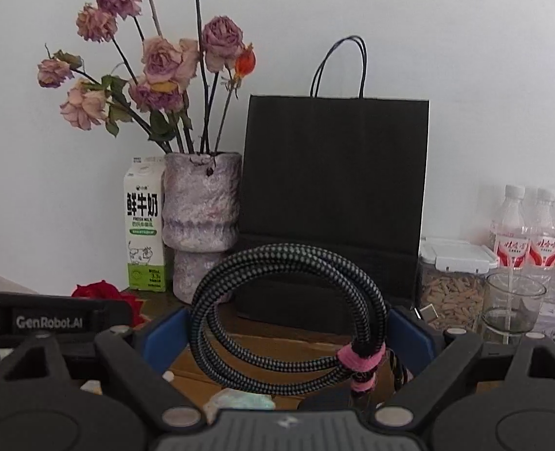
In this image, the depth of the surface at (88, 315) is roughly 0.14 m.
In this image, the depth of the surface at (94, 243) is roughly 0.77 m.
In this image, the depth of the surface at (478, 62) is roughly 0.48 m.
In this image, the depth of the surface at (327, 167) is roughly 0.49 m.
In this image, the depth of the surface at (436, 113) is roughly 0.52 m.
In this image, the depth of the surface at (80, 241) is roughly 0.79 m.
